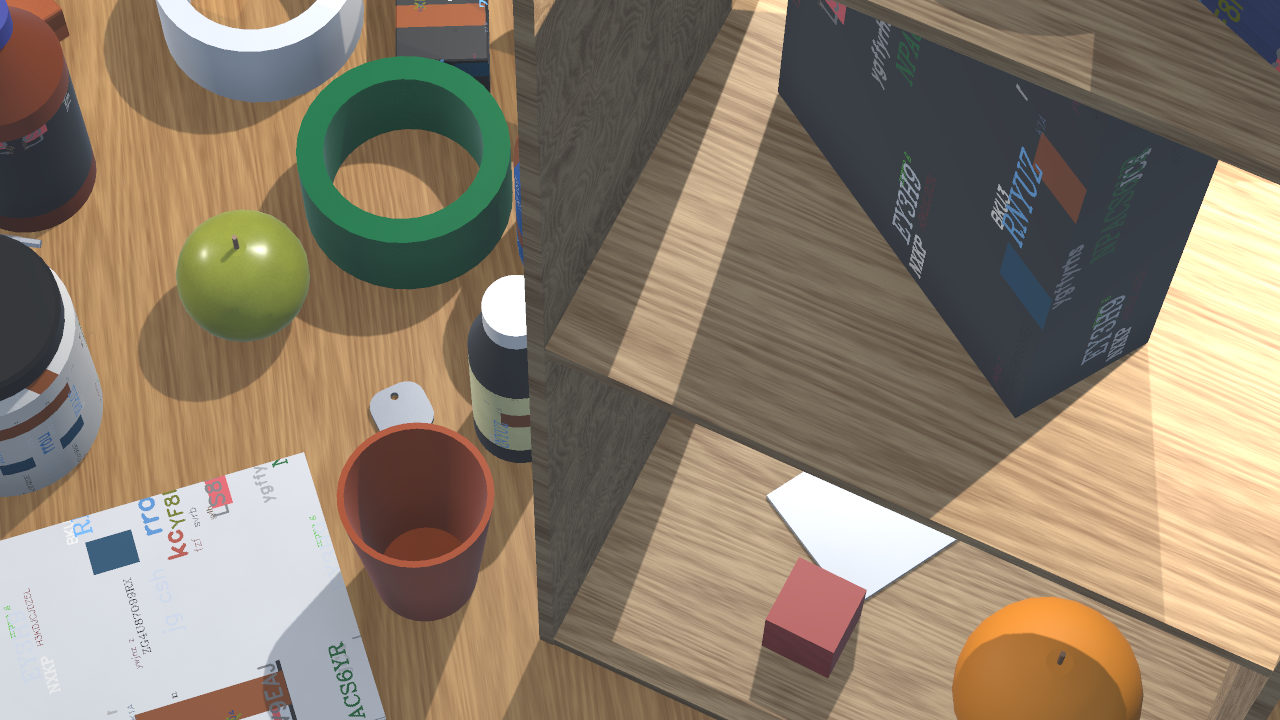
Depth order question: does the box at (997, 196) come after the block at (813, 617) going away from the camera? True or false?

false

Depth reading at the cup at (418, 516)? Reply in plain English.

It's about 4.5 feet away.

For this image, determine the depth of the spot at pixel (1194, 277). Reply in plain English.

Roughly 3.6 feet.

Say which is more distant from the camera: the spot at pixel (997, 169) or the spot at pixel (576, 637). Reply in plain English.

I'd go with the spot at pixel (576, 637).

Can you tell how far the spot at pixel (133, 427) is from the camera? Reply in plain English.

Looks like 4.6 feet.

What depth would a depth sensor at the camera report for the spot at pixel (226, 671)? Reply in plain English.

Its depth is about 4.4 feet.

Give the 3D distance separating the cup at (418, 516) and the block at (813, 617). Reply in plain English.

Just about 0.6 feet.

